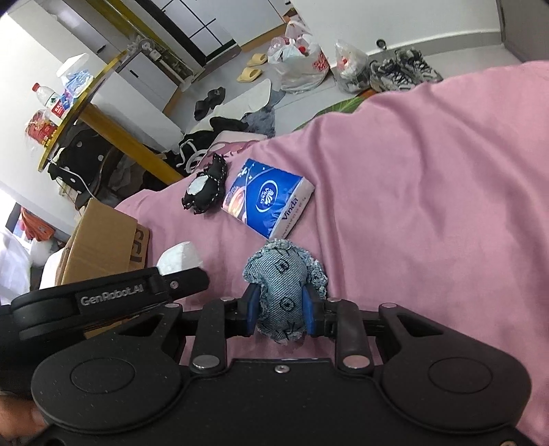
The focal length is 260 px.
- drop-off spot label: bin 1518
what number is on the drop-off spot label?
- bin 1518
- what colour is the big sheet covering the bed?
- dusty pink
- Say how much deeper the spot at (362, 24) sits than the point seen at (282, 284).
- 65.3cm
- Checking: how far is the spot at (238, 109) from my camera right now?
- 137.9cm
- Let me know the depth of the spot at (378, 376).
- 5.1cm
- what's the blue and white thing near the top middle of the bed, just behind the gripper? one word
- box
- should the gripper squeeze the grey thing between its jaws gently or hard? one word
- gently
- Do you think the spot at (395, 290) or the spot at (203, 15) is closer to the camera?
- the spot at (395, 290)
